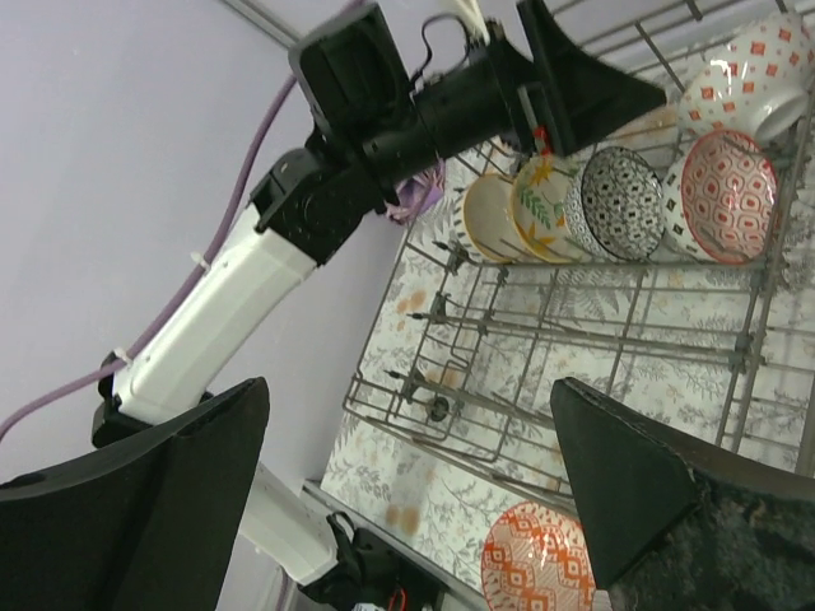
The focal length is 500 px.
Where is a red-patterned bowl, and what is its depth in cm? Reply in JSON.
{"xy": [720, 187], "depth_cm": 44.6}
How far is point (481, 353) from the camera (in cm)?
70.2
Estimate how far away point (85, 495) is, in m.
0.063
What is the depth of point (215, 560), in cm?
10.3
